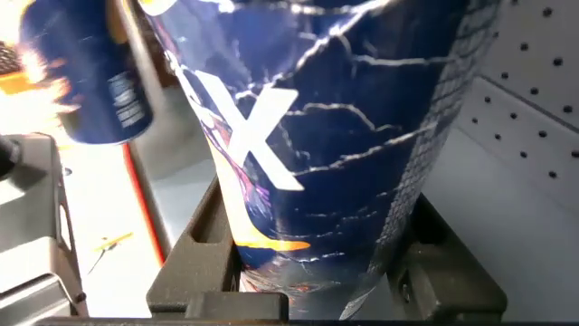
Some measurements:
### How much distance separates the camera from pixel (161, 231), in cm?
Estimated at 24.5 centimetres.

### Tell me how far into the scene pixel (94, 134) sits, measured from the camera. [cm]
Roughly 20.4 centimetres from the viewpoint.

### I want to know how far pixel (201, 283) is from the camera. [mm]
Maybe 73 millimetres.

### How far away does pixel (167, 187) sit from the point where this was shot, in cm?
Looks like 27.6 centimetres.

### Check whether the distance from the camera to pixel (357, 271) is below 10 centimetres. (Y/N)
Y.

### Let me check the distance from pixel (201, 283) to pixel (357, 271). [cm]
About 4.2 centimetres.

